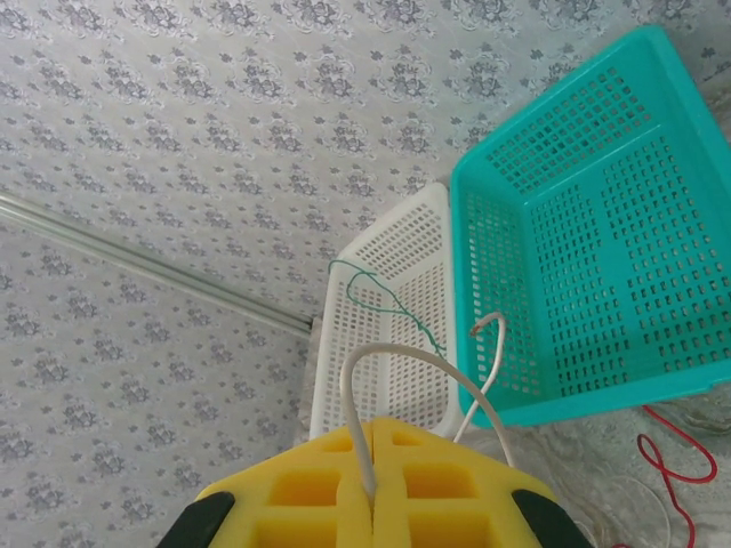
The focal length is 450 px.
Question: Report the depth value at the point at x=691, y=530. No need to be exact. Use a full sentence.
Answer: In this image, the depth of the point at x=691, y=530 is roughly 33 cm.

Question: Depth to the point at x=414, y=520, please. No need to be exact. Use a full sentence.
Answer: Judging by eye, the point at x=414, y=520 is 6 cm from the camera.

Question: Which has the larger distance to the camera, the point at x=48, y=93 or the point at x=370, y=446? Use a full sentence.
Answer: Comparing the point at x=48, y=93 with the point at x=370, y=446, the object at greater depth is the point at x=48, y=93.

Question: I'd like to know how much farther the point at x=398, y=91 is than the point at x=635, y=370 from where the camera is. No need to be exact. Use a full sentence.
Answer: The depth gap between the point at x=635, y=370 and the farther point at x=398, y=91 is 13 cm.

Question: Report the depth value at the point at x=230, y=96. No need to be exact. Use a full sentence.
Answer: The point at x=230, y=96 appears at a camera distance of 55 cm.

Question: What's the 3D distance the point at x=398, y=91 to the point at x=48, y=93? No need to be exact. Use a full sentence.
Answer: The segment joining the point at x=398, y=91 and the point at x=48, y=93 has a length of 45 cm.

